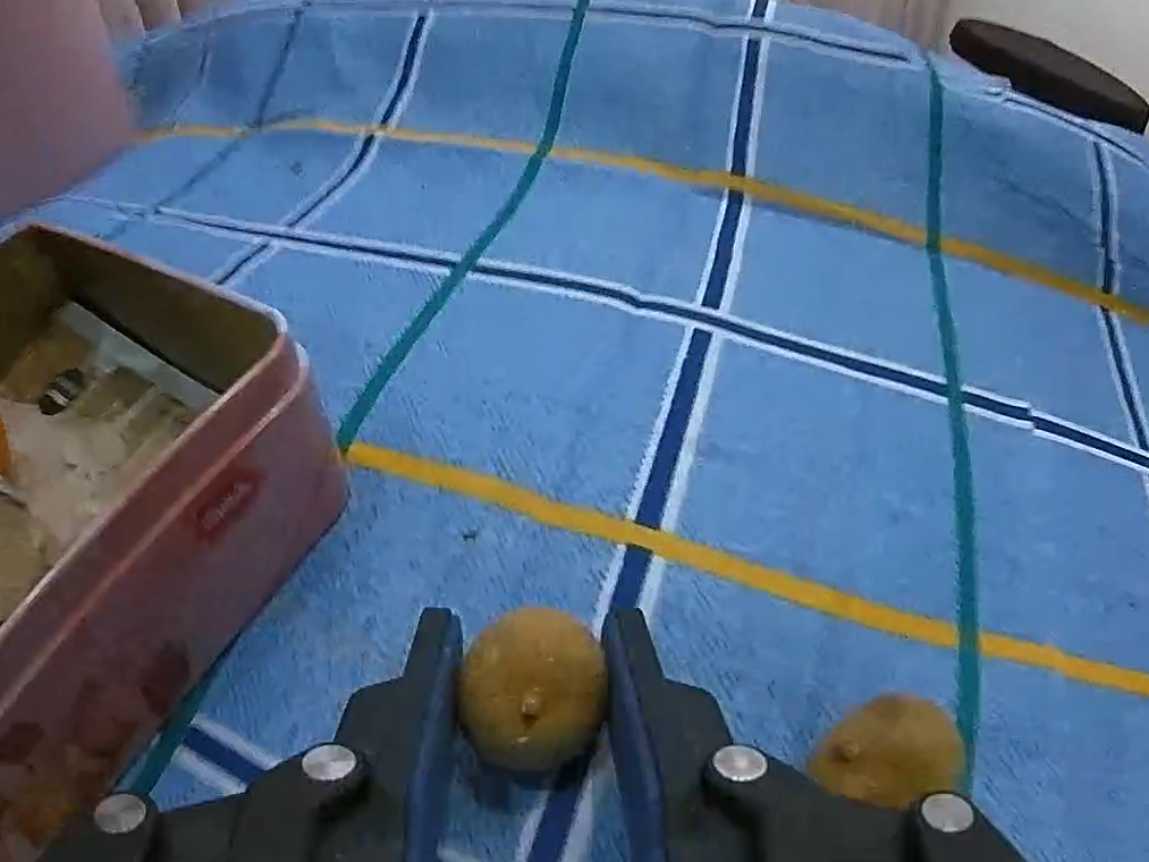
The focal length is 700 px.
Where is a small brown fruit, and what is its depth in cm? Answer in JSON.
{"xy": [531, 690], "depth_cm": 10.2}
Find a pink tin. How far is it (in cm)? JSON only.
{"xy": [155, 575], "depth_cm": 10.9}
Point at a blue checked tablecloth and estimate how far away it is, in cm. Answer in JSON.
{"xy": [800, 371], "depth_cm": 17.8}
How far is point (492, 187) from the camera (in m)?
0.245
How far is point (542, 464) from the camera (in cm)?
16.0
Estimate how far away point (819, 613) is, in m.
0.131
